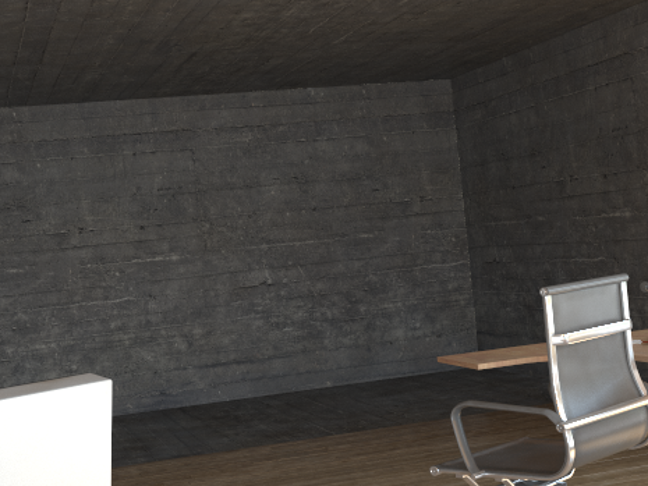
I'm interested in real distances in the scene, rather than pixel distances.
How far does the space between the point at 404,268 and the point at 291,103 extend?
1.76 m

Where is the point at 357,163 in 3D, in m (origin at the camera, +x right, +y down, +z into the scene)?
(0.29, -0.70, 10.78)

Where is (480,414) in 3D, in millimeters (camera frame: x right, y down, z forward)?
(987, 1082, 7809)

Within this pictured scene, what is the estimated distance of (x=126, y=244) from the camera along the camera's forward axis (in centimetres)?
1020

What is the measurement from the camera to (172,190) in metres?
10.3

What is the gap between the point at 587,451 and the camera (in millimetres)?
3517

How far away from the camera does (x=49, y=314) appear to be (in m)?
10.0

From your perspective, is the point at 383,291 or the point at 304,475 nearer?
the point at 304,475

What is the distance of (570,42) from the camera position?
8.85 metres

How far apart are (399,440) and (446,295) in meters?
3.97

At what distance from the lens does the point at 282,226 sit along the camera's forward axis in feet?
34.7

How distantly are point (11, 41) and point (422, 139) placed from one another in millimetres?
4735

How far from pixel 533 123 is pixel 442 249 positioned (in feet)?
6.01

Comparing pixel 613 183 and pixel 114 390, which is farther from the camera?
pixel 114 390

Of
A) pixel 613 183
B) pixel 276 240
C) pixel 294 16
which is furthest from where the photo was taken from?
pixel 276 240

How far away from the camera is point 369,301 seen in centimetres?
1078

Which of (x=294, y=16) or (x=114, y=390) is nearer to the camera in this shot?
(x=294, y=16)

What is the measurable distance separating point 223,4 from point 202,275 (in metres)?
4.10

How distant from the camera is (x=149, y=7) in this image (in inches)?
255

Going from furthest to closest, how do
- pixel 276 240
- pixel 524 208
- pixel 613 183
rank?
pixel 276 240, pixel 524 208, pixel 613 183

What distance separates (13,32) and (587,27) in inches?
158

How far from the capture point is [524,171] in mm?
9784

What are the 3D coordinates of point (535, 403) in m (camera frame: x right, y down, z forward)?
(1.47, 1.11, 8.57)
